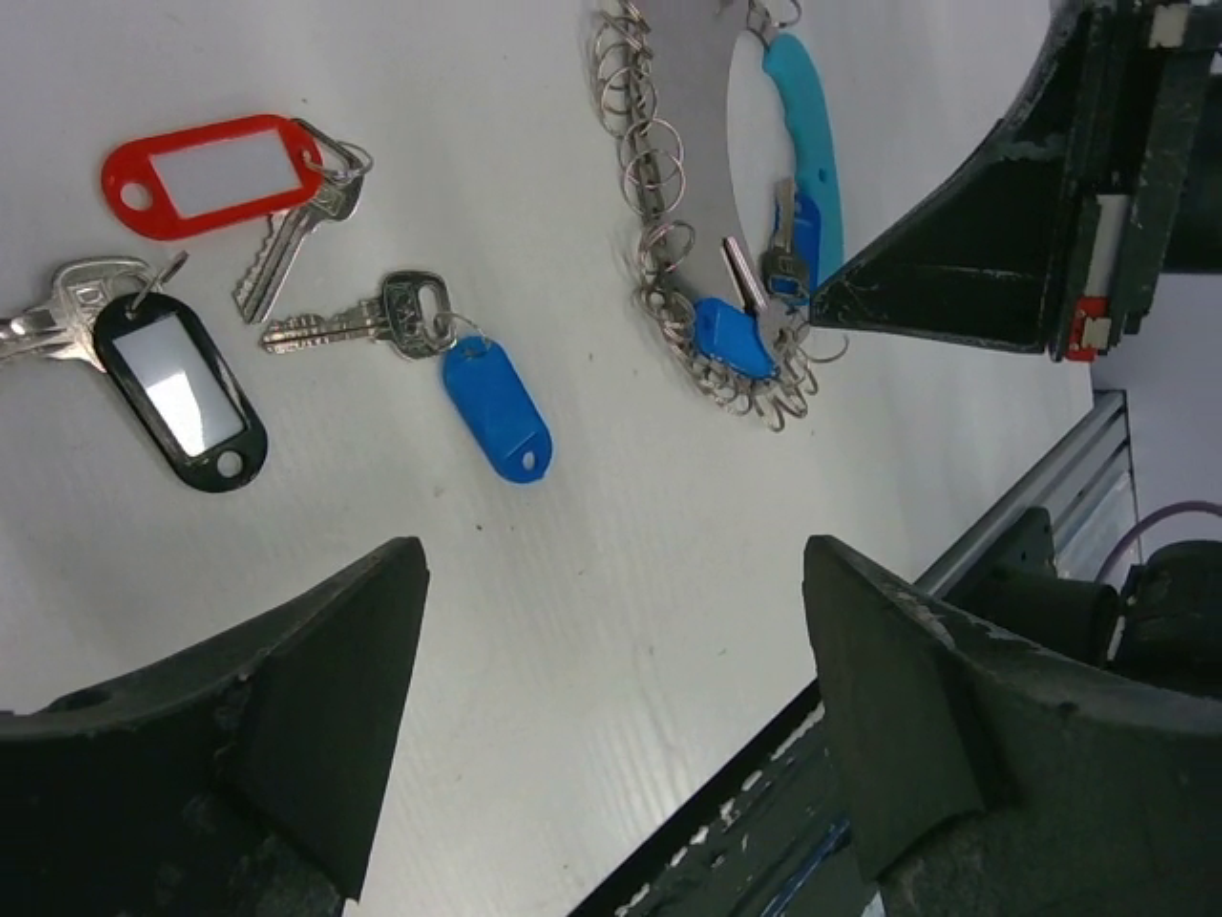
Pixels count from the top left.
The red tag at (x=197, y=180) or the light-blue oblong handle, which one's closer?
the red tag
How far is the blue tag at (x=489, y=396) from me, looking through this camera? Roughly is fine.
around 0.22 m
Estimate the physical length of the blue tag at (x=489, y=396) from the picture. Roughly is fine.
around 0.05 m
